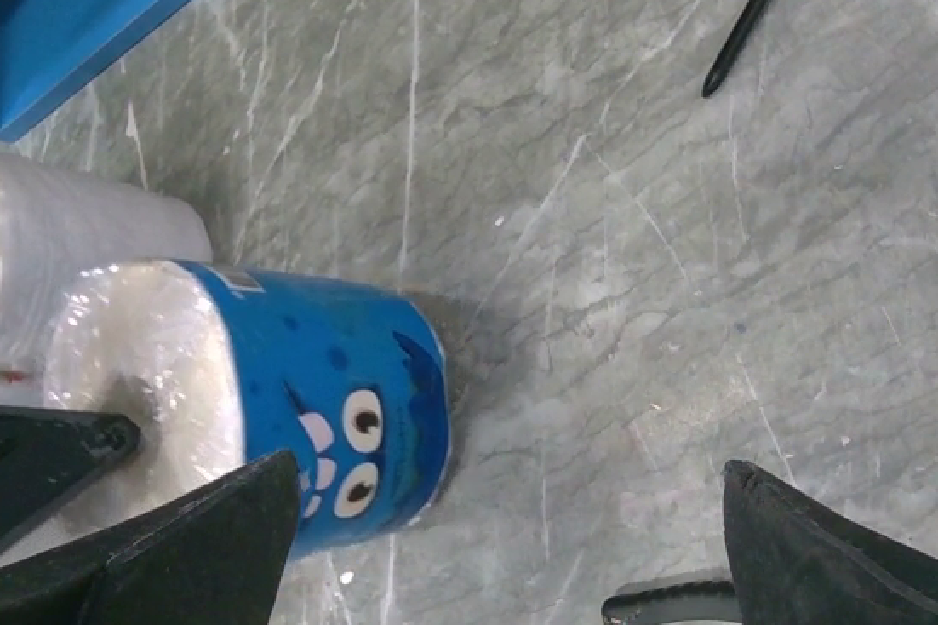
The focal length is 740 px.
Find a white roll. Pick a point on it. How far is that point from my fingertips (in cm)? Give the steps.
Where the fingertips would meet: pixel (503, 472), depth ≈ 14.9 cm
White roll: pixel (11, 222), depth ≈ 30.4 cm
Ahead = object depth - fingertip depth = 30.4 - 14.9 = 15.5 cm
Right of the fingertips ≈ -21.1 cm
Down from the fingertips ≈ -8.4 cm
Distance = √(ahead² + right² + down²) = √(15.5² + (-21.1)² + (-8.4)²) = 27.5 cm
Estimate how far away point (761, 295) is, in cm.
24.3
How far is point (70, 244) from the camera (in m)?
0.32
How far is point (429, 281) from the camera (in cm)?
31.3
